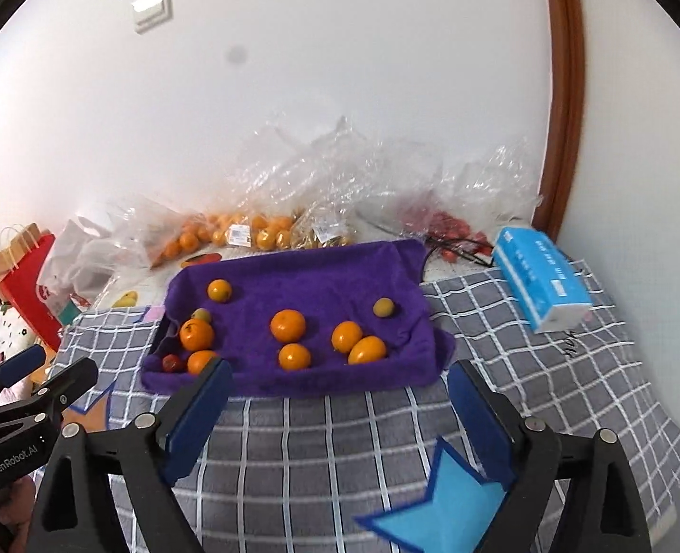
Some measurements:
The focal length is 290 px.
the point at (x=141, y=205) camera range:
0.41 m
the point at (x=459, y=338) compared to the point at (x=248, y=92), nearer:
the point at (x=459, y=338)
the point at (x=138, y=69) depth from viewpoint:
0.37 m
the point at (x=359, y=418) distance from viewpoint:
0.26 m
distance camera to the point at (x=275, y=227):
0.50 m
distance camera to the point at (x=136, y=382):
0.29 m
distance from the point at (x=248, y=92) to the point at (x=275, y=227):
0.26 m
